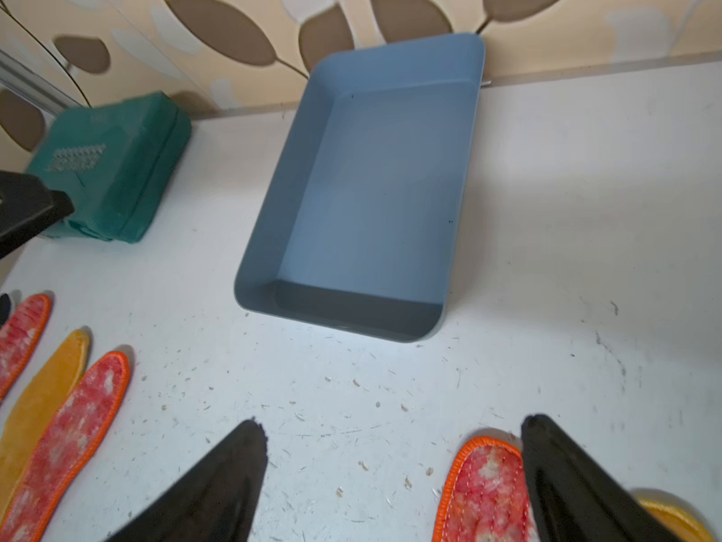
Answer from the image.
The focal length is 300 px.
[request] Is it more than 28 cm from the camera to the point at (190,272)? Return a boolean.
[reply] true
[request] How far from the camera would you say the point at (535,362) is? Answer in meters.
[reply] 0.198 m from the camera.
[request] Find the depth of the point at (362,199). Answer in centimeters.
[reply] Depth: 29.8 cm.
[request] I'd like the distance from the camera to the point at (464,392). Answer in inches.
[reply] The point at (464,392) sits about 8.3 in away.
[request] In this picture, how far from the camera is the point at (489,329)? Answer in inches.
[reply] Around 8.5 in.
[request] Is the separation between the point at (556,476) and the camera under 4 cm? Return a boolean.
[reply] false
